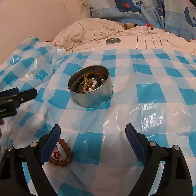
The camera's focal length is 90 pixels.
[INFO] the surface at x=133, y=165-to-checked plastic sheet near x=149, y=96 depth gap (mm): 62
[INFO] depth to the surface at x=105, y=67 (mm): 208
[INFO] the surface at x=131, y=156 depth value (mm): 107
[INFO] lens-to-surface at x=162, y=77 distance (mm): 191
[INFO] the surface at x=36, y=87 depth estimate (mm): 314
